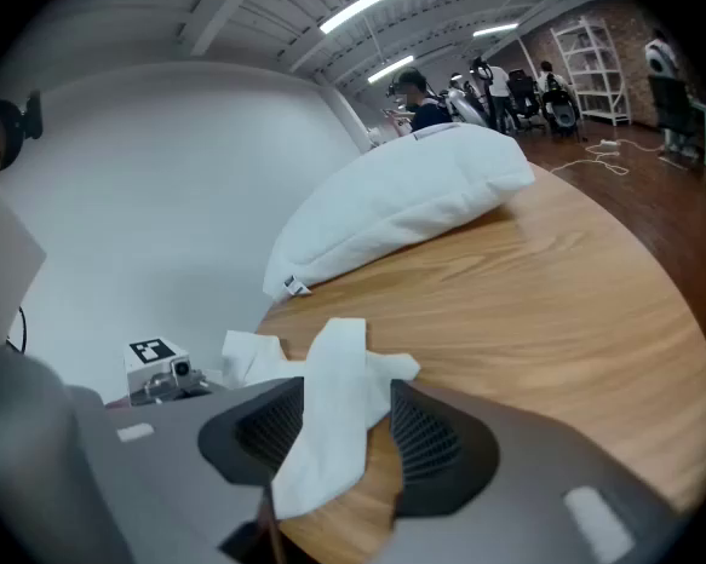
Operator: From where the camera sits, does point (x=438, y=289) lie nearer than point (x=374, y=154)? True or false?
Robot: True
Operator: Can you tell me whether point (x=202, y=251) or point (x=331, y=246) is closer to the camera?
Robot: point (x=331, y=246)
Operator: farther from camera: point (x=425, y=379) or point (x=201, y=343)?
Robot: point (x=201, y=343)
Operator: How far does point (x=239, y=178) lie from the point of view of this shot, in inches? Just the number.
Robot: 41.8
